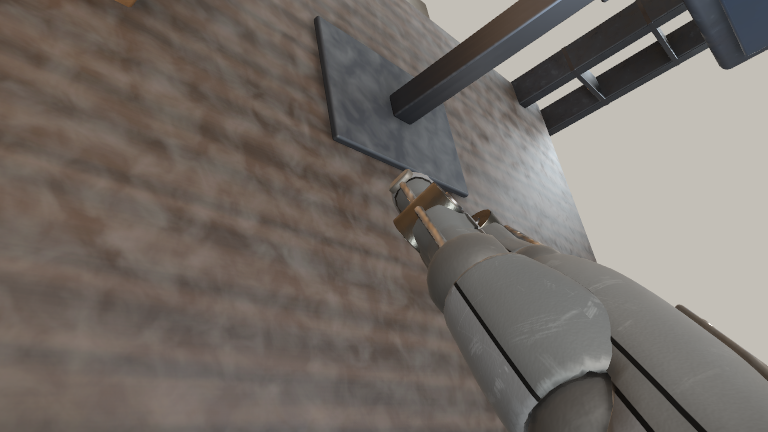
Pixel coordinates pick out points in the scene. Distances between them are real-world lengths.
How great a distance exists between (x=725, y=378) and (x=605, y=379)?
0.015 metres

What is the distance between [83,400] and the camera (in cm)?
43.6

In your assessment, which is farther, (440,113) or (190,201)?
(440,113)

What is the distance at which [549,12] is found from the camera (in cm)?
82.8

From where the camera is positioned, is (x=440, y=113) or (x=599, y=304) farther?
(x=440, y=113)

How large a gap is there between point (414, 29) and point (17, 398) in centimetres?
110.7

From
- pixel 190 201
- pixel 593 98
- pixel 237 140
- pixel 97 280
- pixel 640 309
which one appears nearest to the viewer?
pixel 640 309

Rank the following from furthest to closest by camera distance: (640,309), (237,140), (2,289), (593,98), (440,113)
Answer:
(593,98)
(440,113)
(237,140)
(2,289)
(640,309)

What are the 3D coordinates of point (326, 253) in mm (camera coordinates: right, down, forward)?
(-76, 49, 725)

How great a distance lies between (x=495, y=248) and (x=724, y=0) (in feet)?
3.058

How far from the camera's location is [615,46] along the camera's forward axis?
58.79 inches

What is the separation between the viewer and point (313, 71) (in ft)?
2.919

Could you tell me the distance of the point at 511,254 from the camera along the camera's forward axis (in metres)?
0.101

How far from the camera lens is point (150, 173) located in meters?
0.574

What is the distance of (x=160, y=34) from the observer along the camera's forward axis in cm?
67.1

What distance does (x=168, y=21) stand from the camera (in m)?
0.691

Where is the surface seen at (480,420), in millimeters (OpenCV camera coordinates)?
(144, 305, 820)

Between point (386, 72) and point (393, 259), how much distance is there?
1.326 ft

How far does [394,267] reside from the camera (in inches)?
32.45

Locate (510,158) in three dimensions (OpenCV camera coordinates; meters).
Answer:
(0.321, -0.146, 1.397)

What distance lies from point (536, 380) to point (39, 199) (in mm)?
514

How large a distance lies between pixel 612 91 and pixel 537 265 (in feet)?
5.848

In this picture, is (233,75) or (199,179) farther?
(233,75)
